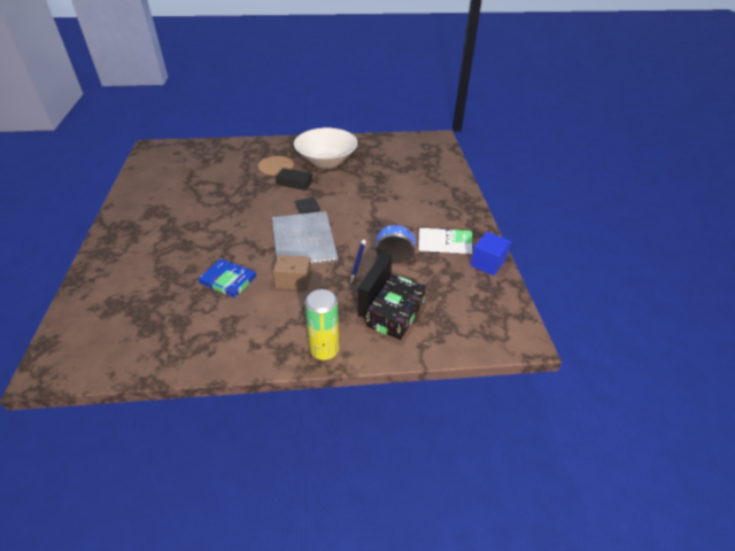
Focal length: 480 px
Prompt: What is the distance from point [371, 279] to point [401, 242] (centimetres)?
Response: 14.3

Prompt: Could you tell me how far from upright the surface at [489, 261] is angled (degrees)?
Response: 0

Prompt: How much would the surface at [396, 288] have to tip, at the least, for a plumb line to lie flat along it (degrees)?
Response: 90

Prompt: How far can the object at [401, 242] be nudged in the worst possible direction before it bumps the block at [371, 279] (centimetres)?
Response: 5.0

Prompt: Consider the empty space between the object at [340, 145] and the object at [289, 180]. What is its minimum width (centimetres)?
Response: 4.1

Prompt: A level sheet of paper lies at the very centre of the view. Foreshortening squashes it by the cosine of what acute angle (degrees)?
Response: 47

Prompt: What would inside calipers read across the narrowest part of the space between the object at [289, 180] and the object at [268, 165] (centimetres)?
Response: 1.2

